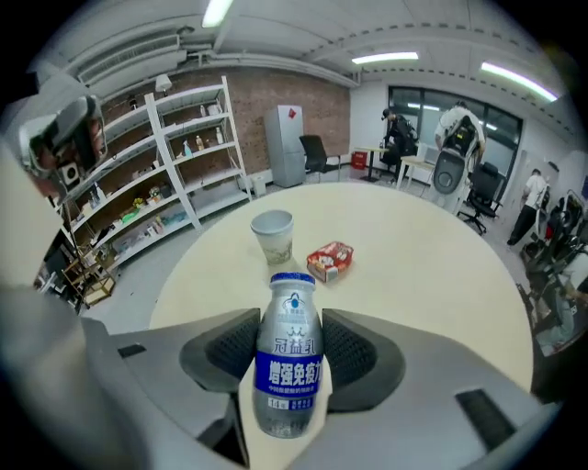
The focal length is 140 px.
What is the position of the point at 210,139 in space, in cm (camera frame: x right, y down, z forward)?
(-117.4, -150.4, 160.0)

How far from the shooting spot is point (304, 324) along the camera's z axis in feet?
0.272

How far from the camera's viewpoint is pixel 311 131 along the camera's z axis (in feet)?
9.784

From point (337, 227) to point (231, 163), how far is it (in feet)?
8.997

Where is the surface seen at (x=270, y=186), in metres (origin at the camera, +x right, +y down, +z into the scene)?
(-0.460, -1.255, 3.001)

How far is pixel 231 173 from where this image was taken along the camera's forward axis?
1979mm

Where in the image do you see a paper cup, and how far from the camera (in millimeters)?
(274, 234), 240 millimeters

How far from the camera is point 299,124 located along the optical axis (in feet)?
7.015

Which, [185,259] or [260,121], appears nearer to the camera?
[185,259]

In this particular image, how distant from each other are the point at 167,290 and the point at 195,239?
6.179 ft

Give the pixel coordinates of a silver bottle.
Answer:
(288, 373)

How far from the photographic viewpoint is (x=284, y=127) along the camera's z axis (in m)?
2.035

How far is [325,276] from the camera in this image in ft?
0.787

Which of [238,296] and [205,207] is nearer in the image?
[238,296]

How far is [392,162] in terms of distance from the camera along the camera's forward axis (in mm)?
2828

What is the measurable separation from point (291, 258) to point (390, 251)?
0.229m

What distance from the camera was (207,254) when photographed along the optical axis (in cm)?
33.3

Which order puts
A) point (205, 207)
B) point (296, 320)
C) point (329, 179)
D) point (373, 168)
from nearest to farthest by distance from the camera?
point (296, 320)
point (205, 207)
point (329, 179)
point (373, 168)

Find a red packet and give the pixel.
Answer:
[330, 261]

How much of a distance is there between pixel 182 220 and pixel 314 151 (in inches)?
95.01
